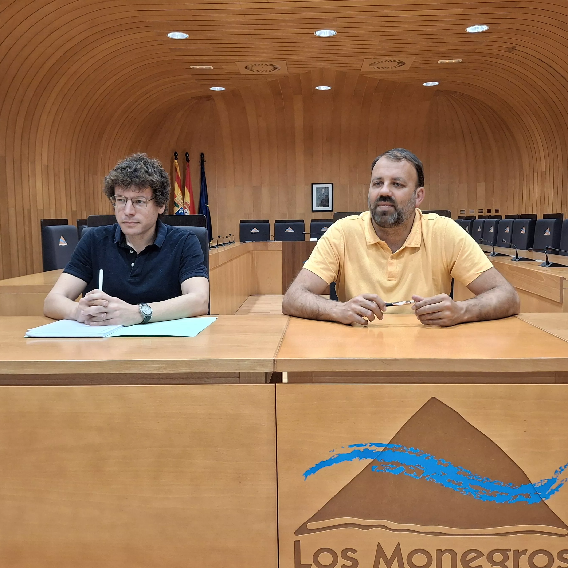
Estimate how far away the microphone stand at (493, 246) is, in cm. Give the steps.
Edges: (482, 238), (511, 256)
Physical span across the line of sight ≈ 27.7 cm
Span in the image = √((511 - 482)² + (256 - 238)²) = 34 px
Focal length ≈ 620 px
Distance from the camera = focal length × physical span / span in the image = 620 × 27.7 / 34 = 505.1 cm
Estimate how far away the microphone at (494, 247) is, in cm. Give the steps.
Edges: (482, 238), (511, 256)
Physical span across the line of sight ≈ 27.8 cm
Span in the image = √((511 - 482)² + (256 - 238)²) = 34 px
Distance from the camera = focal length × physical span / span in the image = 620 × 27.8 / 34 = 506.9 cm
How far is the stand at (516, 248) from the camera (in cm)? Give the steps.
Edges: (508, 242), (532, 261)
Physical span across the line of sight ≈ 22.3 cm
Span in the image = √((532 - 508)² + (261 - 242)²) = 31 px
Distance from the camera = focal length × physical span / span in the image = 620 × 22.3 / 31 = 446.0 cm
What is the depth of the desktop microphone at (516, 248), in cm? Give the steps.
Edges: (502, 239), (531, 261)
Physical span across the line of sight ≈ 26.3 cm
Span in the image = √((531 - 502)² + (261 - 239)²) = 36 px
Distance from the camera = focal length × physical span / span in the image = 620 × 26.3 / 36 = 452.9 cm
